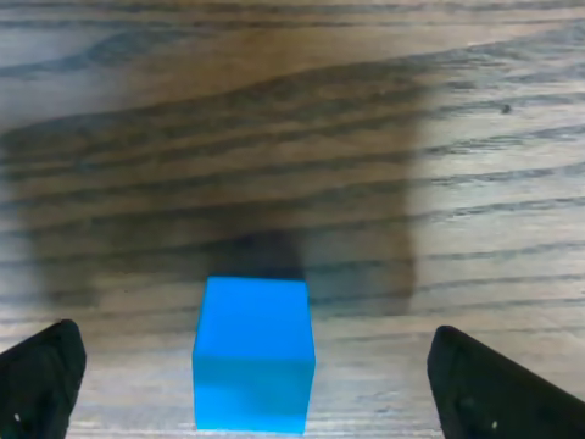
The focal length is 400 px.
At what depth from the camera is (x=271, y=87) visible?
8.2 cm

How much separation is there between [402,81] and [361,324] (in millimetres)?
65

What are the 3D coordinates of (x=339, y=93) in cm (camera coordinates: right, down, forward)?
(0.9, -2.6, 8.3)

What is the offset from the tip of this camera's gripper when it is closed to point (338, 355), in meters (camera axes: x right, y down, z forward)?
(0.022, 0.010, 0.021)

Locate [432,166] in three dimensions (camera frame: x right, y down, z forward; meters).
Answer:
(0.031, -0.012, 0.092)

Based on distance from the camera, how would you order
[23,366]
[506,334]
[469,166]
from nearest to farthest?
[23,366] < [469,166] < [506,334]

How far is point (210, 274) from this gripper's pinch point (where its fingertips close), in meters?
0.02

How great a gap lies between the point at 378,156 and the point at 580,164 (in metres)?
0.04

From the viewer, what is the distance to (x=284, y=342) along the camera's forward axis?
86 mm

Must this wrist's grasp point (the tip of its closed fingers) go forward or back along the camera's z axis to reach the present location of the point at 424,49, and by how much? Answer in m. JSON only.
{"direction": "back", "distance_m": 0.017}

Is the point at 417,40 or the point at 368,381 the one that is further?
the point at 368,381

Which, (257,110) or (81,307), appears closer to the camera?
(257,110)

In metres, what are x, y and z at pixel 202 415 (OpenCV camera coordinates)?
(-0.020, 0.043, 0.086)

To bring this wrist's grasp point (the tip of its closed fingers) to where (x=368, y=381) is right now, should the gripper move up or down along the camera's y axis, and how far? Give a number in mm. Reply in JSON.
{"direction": "down", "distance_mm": 20}

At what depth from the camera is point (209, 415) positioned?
0.282 ft

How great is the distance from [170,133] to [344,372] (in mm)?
86

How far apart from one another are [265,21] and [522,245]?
0.08 meters

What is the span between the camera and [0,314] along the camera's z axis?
10.6cm

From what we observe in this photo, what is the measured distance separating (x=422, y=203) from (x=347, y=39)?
0.133ft

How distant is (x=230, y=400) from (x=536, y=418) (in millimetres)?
56

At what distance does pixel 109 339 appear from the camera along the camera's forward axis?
0.11m

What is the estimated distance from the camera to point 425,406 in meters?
0.13

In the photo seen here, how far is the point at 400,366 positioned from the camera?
0.400ft

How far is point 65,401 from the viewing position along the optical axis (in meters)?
0.09

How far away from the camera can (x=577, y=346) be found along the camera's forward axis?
0.12 m

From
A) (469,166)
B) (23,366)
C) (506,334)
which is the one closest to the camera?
(23,366)
